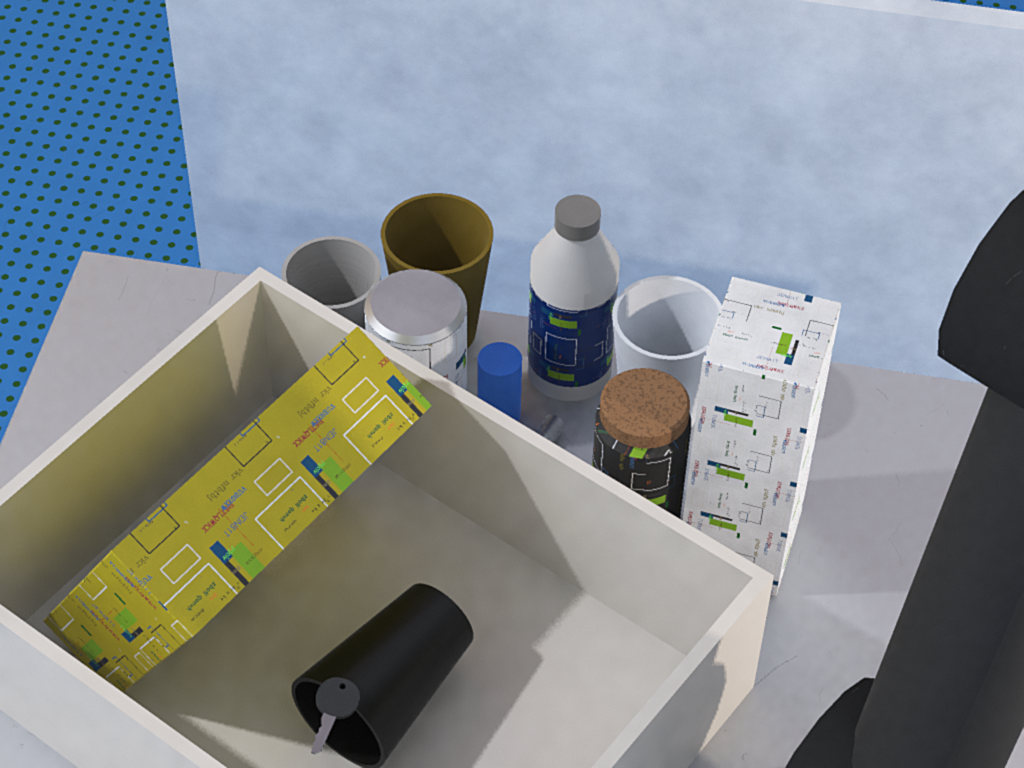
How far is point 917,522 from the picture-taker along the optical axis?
1.470 metres

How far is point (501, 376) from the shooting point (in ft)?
4.828

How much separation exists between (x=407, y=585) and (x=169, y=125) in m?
1.627

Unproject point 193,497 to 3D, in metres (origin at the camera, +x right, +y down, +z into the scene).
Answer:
(-0.181, 0.064, 1.256)

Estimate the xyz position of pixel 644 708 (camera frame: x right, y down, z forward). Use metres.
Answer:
(0.074, 0.181, 1.234)

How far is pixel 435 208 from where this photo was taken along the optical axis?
1527 millimetres

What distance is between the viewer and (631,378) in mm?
1370

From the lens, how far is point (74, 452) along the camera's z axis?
135.6 centimetres

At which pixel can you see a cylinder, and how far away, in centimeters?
(500, 378), 147.3 centimeters

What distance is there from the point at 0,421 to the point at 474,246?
48.17 inches

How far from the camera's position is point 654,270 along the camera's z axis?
1900 mm

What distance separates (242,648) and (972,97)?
2.340ft

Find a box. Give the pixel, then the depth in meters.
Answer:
(759, 420), 1.307 meters

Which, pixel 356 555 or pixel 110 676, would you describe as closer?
pixel 110 676

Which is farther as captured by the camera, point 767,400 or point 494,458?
point 494,458

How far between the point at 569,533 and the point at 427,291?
0.600 feet

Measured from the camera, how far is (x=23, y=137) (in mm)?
2916

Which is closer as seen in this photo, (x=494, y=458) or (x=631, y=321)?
(x=494, y=458)

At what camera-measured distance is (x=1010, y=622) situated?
1060 mm
